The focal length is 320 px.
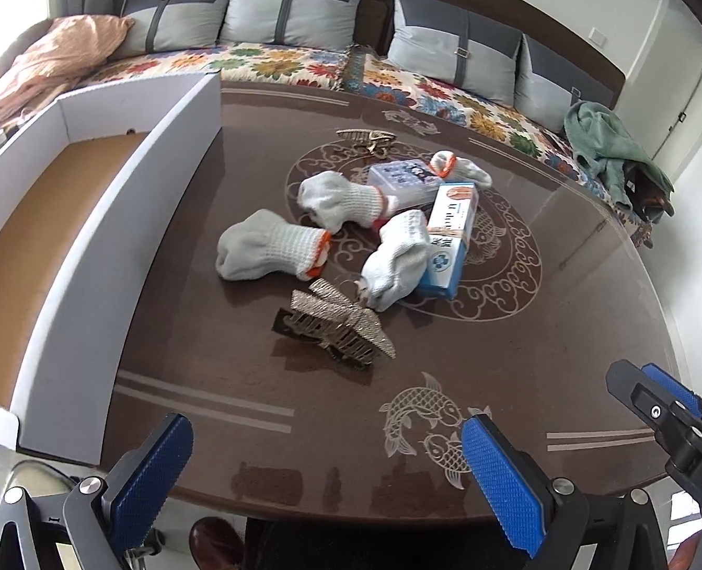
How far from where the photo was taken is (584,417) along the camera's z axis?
28.6 cm

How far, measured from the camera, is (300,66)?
34.48 inches

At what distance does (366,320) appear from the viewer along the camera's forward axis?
9.38 inches

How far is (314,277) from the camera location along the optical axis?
0.31m

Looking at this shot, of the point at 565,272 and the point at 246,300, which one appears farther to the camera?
the point at 565,272

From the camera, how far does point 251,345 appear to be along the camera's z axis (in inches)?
10.03

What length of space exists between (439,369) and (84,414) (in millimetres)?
296

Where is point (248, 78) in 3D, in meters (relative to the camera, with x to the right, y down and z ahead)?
(-0.288, -0.640, 0.796)

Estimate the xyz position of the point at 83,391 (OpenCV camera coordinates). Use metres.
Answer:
(-0.185, 0.068, 0.157)

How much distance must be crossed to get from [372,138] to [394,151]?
5.7 cm

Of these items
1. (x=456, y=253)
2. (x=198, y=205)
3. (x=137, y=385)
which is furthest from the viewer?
(x=198, y=205)

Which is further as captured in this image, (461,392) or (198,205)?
(198,205)

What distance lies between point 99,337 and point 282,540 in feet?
0.74

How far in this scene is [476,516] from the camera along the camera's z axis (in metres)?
0.21

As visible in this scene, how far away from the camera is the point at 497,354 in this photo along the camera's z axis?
305 mm

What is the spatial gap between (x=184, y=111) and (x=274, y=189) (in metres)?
0.15

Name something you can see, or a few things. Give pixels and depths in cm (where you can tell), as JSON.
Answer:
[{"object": "glittery bow clip", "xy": [333, 328], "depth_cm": 23.7}, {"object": "long white cardboard box", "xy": [161, 187], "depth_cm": 27.3}, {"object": "small clear pack", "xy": [401, 182]}]

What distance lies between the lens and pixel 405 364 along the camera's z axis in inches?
10.85
